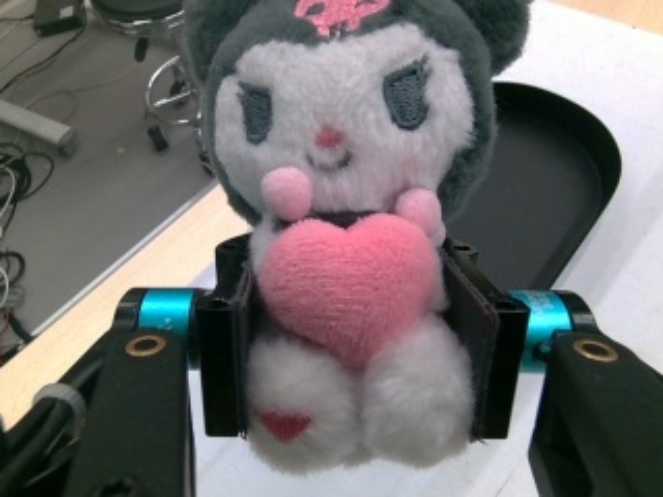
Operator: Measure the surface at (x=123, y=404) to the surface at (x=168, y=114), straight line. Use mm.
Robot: 1476 mm.
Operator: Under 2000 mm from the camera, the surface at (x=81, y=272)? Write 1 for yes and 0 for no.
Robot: 1
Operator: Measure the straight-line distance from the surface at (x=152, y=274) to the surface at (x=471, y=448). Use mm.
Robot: 267 mm.
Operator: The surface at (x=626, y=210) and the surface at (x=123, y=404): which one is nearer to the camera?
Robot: The surface at (x=123, y=404).
